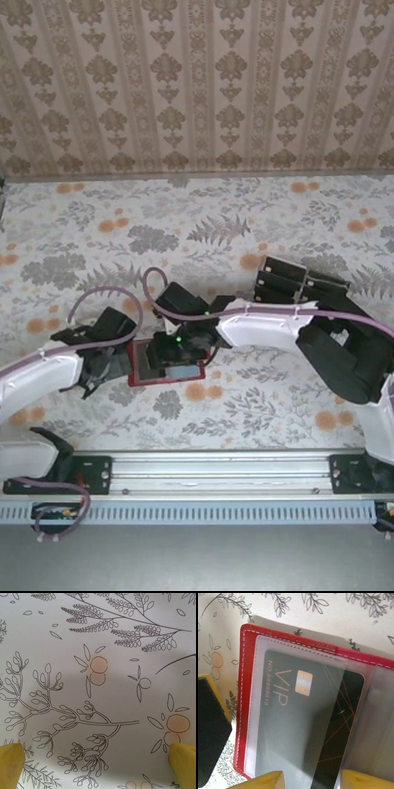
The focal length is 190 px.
alignment move for the red card holder at (x=245, y=698), in mm? Answer in a sentence.
To face the red card holder at (x=245, y=698) head-on, the hand should translate 43 mm left and 26 mm up.
